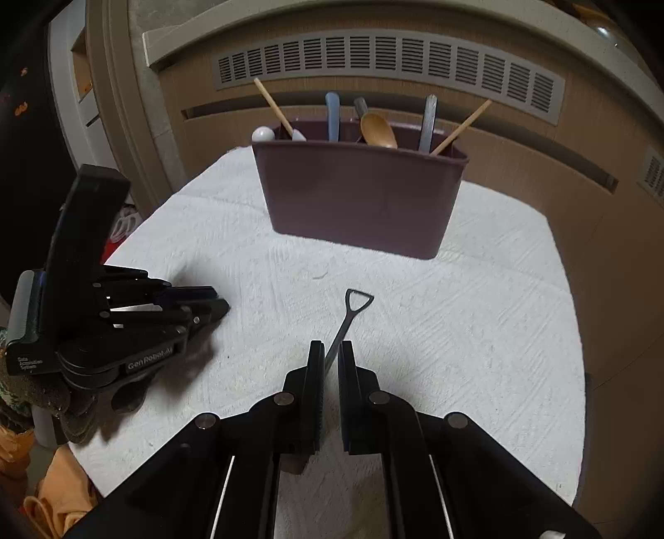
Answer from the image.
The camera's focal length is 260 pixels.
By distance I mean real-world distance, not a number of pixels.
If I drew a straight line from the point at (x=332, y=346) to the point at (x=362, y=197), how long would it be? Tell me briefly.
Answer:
About 0.124 metres, straight-line.
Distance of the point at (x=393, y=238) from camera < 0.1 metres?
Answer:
Nope
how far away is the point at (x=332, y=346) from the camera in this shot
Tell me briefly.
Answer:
0.186 metres from the camera.
